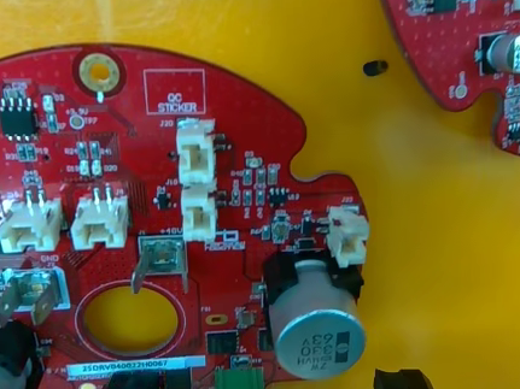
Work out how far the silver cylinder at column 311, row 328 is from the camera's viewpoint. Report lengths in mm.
78

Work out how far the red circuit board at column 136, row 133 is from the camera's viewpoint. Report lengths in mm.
79

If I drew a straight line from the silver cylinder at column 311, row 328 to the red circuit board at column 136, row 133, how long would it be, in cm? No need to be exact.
4

